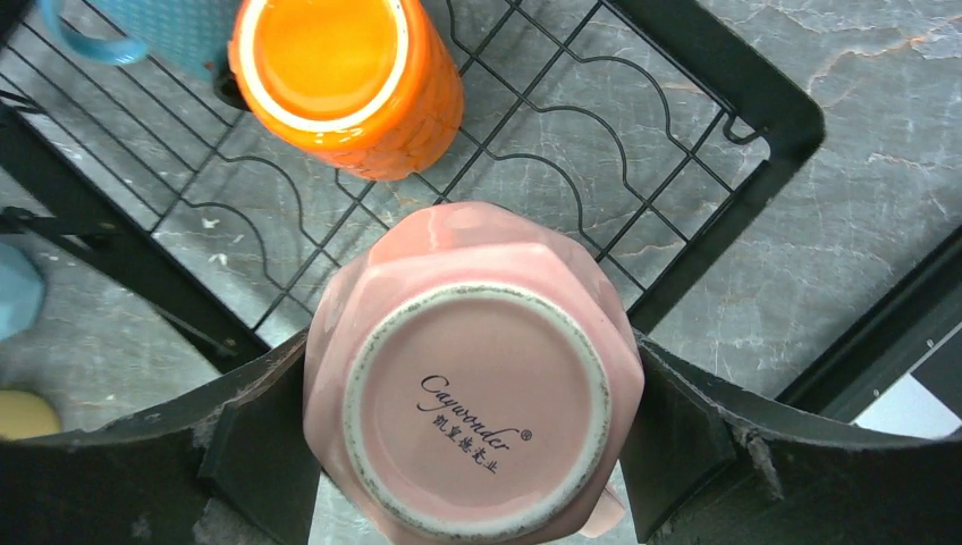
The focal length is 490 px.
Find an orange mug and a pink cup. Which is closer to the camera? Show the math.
Orange mug: at (342, 65), depth ≈ 19.6 cm
Pink cup: at (475, 379), depth ≈ 8.6 cm
Compare the depths: 8.6 < 19.6
Closer: pink cup
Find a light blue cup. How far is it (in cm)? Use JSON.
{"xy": [178, 28], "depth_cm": 21.9}
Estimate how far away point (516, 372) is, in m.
0.09
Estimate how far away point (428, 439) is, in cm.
8.7
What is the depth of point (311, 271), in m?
0.31
